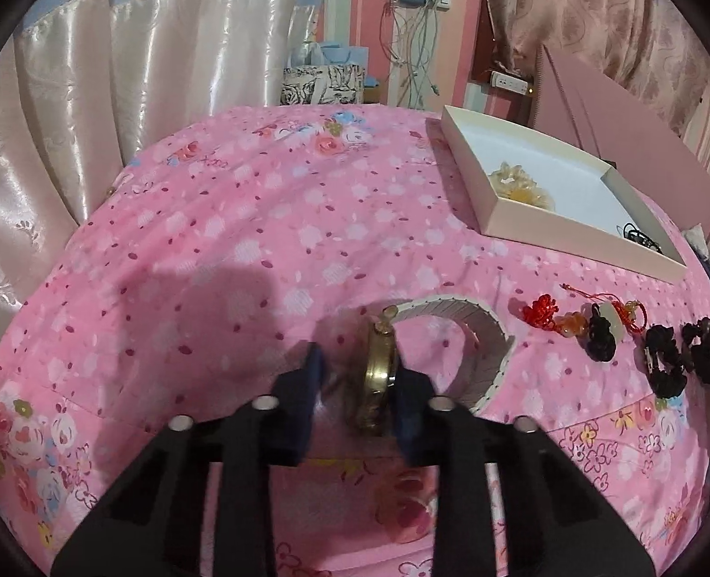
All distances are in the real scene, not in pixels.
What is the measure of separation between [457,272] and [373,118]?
0.251 metres

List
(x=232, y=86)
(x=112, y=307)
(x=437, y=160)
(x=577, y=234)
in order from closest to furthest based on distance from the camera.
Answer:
(x=112, y=307)
(x=577, y=234)
(x=437, y=160)
(x=232, y=86)

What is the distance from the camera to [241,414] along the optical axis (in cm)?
7.1

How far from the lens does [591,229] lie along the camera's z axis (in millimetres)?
161

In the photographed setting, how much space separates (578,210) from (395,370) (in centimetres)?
29.8

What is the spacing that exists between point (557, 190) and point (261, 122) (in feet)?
1.212

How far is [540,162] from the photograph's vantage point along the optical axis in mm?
299

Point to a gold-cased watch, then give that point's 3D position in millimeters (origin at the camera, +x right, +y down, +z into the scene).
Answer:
[378,375], at (8, 28, 90)

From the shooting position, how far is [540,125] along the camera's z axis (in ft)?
2.328

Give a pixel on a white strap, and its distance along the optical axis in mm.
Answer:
(474, 326), 127 mm

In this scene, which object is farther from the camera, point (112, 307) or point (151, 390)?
point (112, 307)

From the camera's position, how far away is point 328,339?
0.129 meters

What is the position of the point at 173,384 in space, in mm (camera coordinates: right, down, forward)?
(-77, 42, 98)

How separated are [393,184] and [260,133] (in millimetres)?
158

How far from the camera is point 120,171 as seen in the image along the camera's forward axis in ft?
0.750

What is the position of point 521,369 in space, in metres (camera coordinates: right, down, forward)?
(0.086, 0.042, 0.123)

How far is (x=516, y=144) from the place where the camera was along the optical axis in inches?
12.63

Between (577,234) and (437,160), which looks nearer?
(577,234)

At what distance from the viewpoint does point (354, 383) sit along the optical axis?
117 millimetres
